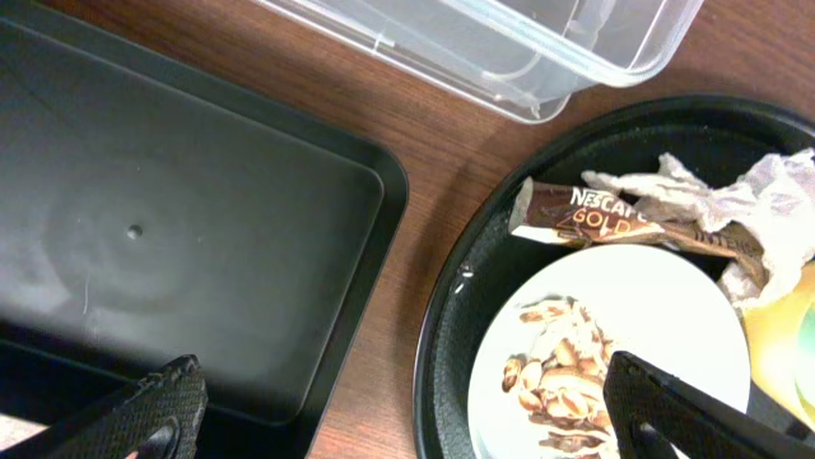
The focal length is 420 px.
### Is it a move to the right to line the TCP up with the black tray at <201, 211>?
nope

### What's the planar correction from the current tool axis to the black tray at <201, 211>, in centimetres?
11.9 left, 2.3 down

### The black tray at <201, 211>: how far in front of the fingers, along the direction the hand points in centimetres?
14.8

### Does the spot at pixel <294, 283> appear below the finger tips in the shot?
nope

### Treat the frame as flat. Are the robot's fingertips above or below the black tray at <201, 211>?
below

